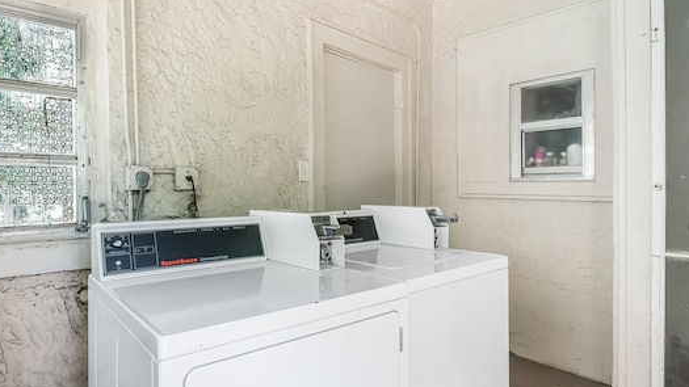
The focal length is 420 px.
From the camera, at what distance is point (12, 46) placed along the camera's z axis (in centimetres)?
147

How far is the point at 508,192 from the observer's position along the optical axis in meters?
2.84

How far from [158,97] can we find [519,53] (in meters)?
2.27

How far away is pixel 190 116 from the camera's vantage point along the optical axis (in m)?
1.86

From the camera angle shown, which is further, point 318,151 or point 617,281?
point 318,151

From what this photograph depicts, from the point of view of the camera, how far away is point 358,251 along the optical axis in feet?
6.04

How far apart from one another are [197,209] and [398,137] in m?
1.61

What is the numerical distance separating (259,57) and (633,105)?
1732 millimetres

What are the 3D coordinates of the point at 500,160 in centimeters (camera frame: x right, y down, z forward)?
(105, -22, 288)

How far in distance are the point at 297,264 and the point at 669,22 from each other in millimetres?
1830

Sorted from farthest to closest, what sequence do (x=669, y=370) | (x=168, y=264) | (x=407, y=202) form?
(x=407, y=202), (x=669, y=370), (x=168, y=264)

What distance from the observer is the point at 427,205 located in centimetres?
316

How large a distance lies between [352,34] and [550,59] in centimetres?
124

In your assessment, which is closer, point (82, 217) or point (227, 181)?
point (82, 217)

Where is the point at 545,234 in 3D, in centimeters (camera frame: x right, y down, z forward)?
(128, 26, 273)

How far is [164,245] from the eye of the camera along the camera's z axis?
1377mm

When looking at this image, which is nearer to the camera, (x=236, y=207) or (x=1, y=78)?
(x=1, y=78)

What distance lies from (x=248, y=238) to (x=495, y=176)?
1945mm

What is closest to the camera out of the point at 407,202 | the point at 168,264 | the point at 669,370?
the point at 168,264

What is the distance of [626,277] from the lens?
193 cm

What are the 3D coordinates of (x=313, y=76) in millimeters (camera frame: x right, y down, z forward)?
(-182, -659, 2351)

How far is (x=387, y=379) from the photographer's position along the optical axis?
119cm

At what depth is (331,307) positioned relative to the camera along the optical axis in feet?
3.47
